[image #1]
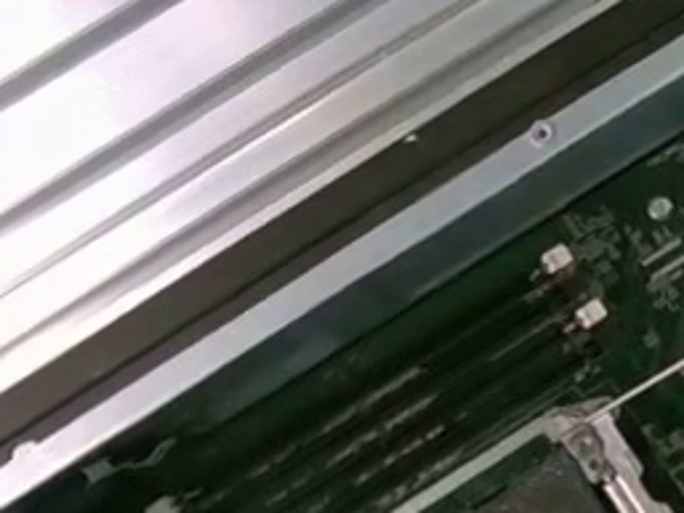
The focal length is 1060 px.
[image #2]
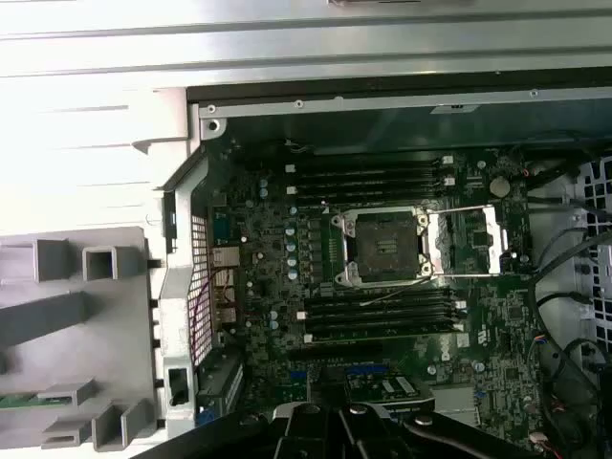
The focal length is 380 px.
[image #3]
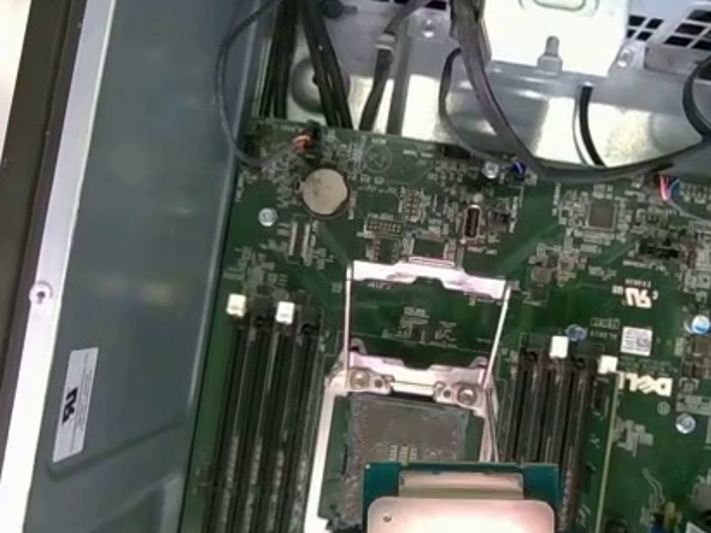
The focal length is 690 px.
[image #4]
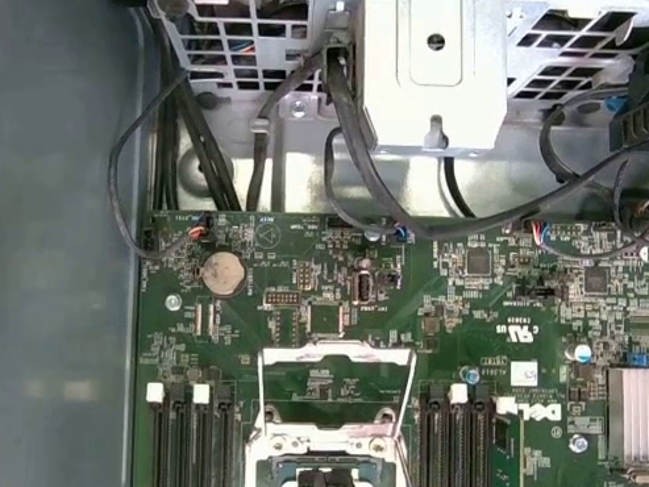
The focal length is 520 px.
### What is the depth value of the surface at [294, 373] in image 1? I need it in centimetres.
Roughly 35.2 centimetres.

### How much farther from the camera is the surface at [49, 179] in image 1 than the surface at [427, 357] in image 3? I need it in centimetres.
10.5 centimetres.

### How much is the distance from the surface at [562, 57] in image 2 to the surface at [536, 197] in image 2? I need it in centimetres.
Roughly 15.3 centimetres.

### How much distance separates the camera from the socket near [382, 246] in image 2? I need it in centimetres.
Roughly 36.2 centimetres.

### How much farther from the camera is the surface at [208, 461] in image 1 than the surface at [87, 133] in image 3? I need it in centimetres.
19.4 centimetres.

